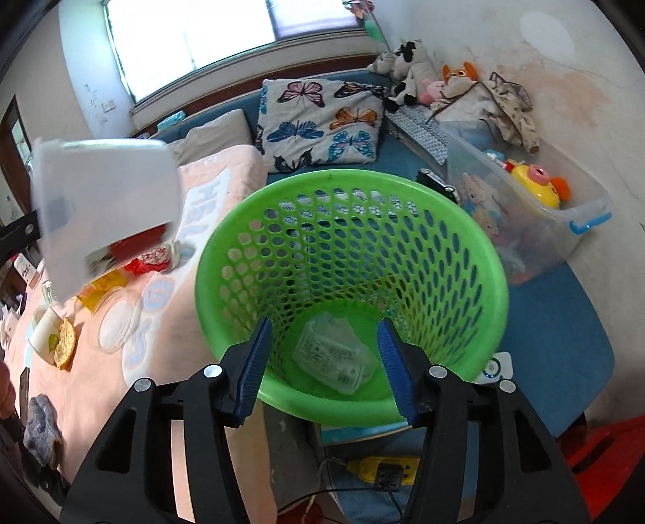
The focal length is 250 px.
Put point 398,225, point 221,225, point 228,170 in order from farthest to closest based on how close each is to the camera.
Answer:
point 228,170 → point 398,225 → point 221,225

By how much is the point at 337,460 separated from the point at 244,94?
163.9cm

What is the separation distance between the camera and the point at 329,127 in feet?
3.223

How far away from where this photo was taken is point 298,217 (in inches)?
11.84

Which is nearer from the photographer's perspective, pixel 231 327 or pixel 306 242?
pixel 231 327

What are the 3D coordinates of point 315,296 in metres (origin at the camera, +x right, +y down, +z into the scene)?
(-0.015, 0.059, 0.396)

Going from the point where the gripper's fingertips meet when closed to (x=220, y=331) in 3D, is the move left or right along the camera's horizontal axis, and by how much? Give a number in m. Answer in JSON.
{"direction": "left", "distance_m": 0.070}

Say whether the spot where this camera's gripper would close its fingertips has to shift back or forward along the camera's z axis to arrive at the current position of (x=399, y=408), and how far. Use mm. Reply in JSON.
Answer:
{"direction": "back", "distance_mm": 53}

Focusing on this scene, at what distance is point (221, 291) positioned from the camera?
0.633 ft

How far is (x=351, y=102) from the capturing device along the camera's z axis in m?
0.964

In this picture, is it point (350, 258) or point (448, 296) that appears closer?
point (448, 296)

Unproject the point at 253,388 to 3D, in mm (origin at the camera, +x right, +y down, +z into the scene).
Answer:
(-27, 48, 81)

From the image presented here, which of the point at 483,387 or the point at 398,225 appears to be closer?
the point at 483,387

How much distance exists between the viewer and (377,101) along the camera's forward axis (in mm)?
977

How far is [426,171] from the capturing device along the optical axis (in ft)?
2.270

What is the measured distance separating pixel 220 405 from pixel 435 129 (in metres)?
0.937

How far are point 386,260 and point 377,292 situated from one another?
2.52 inches

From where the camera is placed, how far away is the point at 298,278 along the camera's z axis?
1.161 feet

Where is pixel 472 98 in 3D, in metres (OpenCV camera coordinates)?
(0.484, -0.527, 0.579)

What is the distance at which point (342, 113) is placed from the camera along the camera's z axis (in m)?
0.977

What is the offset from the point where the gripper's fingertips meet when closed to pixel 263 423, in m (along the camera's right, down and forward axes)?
(-0.058, 0.117, 0.062)

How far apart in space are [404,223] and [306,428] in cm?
34.9

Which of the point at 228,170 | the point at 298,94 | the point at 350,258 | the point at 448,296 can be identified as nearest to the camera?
the point at 448,296

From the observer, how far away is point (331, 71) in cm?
117.0

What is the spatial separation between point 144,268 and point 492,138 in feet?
2.891

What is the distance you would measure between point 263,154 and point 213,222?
857mm

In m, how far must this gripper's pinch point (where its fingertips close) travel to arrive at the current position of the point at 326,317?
0.269
